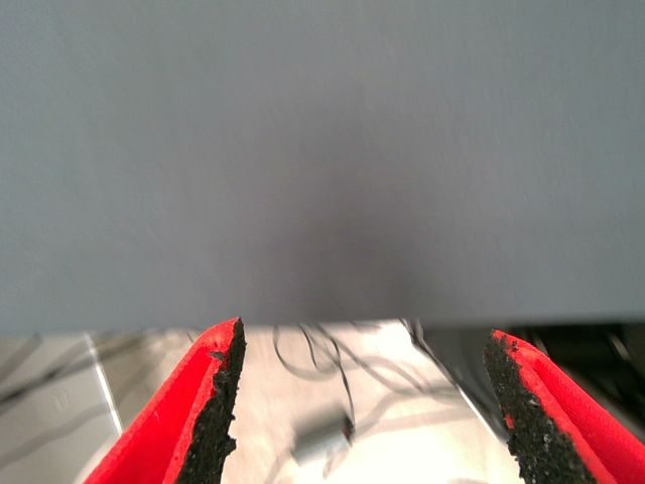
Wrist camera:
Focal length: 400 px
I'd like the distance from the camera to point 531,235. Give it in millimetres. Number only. 218
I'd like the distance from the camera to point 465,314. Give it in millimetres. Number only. 235
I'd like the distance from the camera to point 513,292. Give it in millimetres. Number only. 228
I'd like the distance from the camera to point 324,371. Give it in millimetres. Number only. 1449
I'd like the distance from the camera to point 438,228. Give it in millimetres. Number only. 222
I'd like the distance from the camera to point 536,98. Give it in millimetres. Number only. 198
